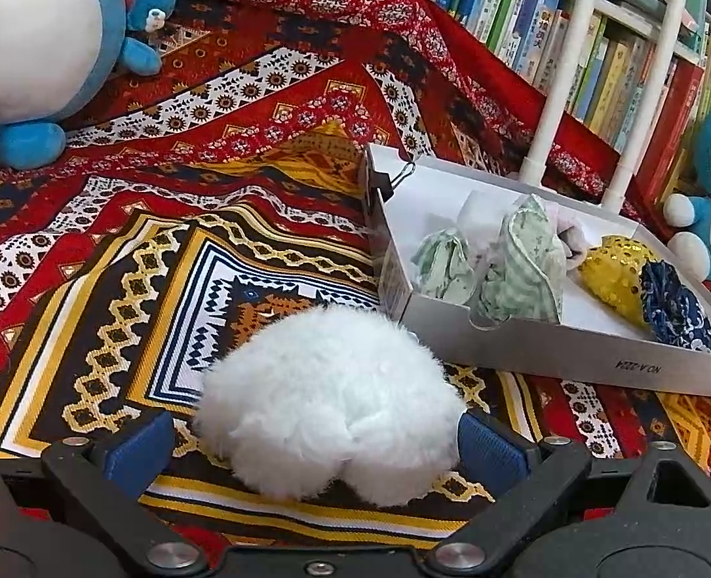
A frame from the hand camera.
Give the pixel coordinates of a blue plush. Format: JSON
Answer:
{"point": [41, 14]}
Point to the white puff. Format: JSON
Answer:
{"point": [329, 407]}
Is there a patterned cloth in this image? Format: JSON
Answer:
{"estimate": true}
